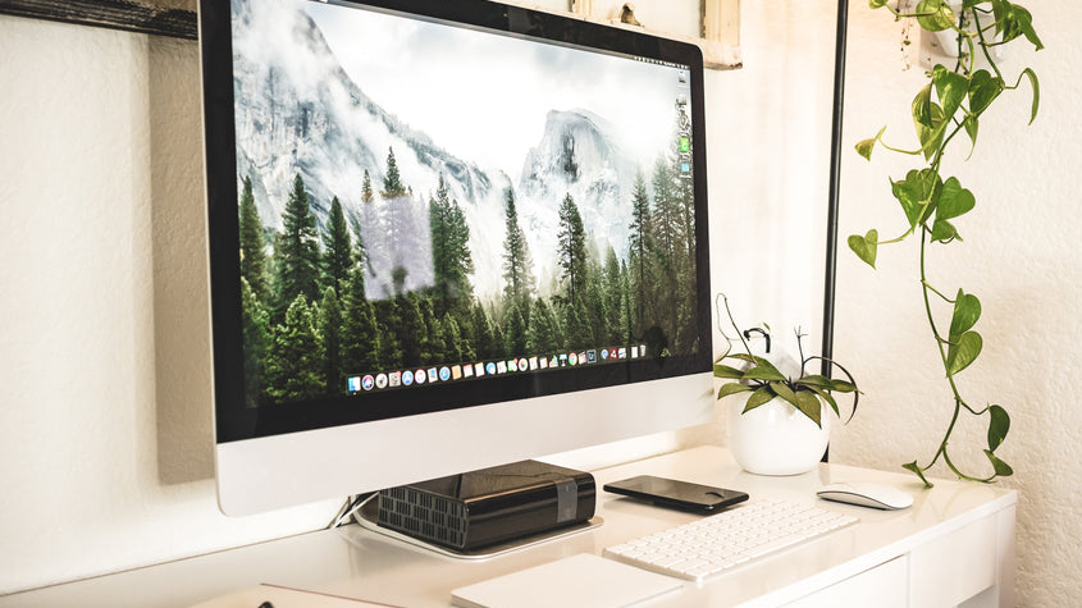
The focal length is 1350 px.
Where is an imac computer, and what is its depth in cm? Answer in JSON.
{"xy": [441, 232], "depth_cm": 122.1}
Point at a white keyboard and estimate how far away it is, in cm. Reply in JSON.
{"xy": [729, 538], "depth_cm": 126.2}
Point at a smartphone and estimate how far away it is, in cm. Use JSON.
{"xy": [676, 493], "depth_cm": 142.4}
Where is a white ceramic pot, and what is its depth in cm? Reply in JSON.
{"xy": [776, 438], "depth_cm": 153.8}
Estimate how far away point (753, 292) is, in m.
1.87
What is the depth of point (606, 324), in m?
1.37
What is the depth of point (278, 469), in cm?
109.2
